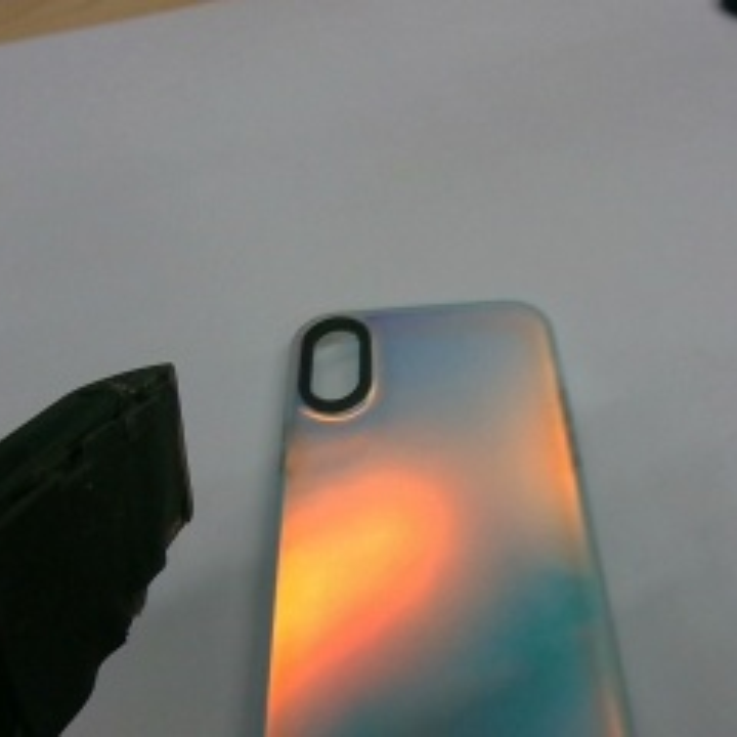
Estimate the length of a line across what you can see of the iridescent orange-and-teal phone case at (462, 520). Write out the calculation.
True span ≈ 7.2 cm
Edge pixels: (280, 520), (584, 520)
Span in the image = 584 − 280 = 304 px
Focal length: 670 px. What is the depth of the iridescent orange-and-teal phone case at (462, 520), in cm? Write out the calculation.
Distance = focal length × true span / span in the image = 670 × 7.2 / 304 = 15.9 cm
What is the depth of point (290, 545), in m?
0.155
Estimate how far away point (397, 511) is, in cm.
16.0
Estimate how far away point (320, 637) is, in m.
0.143
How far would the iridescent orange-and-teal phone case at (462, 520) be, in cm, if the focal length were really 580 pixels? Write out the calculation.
Distance = focal length × true span / span in the image = 580 × 7.2 / 304 = 13.7 cm
